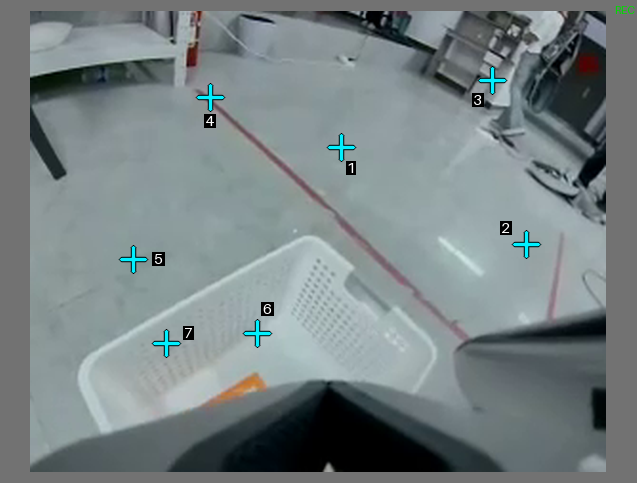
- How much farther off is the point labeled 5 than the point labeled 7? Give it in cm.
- 23.0 centimeters
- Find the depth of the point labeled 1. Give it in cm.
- 113.2 centimeters
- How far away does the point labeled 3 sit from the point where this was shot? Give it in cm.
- 282.4 centimeters
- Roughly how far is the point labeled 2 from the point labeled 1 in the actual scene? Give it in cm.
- 89.3 centimeters
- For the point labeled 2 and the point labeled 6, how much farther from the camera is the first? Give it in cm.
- 56.6 centimeters
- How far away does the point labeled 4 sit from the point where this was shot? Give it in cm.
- 112.9 centimeters
